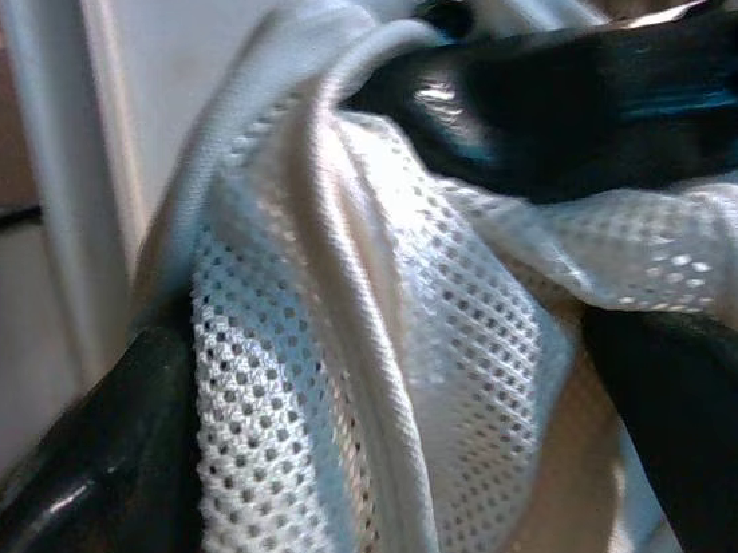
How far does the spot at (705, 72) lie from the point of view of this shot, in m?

0.077 m

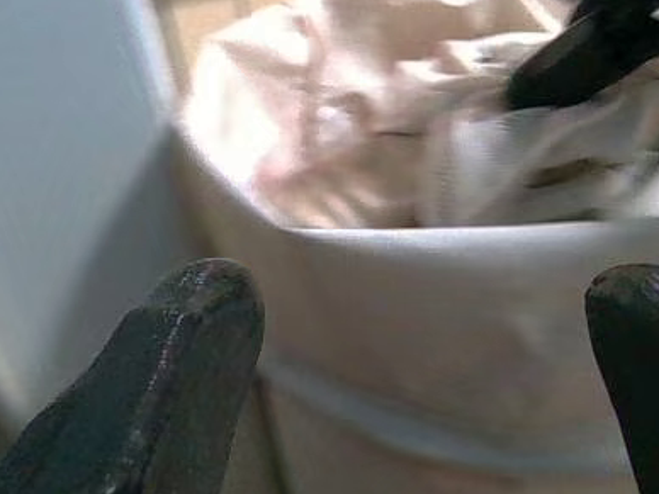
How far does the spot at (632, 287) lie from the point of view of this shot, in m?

0.087 m

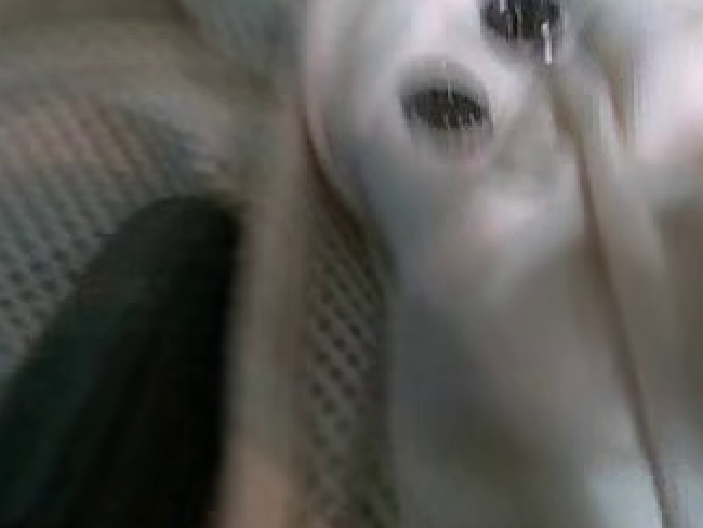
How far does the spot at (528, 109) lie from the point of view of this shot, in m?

0.094 m

